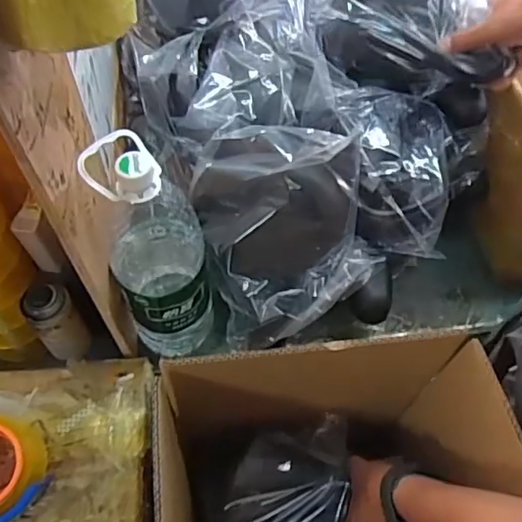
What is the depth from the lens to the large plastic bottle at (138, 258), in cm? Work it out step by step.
Opposite edges: (115, 130), (189, 355)
True size parallel to the image plane ≈ 26.5 cm
Size in the image = √((189 - 115)² + (355 - 130)²) = 237 px
Focal length ≈ 540 px
Distance from the camera = focal length × true size / size in the image = 540 × 26.5 / 237 = 60.4 cm
